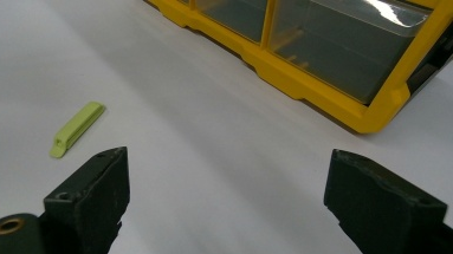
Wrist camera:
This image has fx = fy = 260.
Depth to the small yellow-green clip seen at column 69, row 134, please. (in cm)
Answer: ~22.7 centimeters
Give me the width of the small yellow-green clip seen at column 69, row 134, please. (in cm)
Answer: ~1.7 centimeters
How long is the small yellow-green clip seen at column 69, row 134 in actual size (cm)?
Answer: ~6.5 centimeters
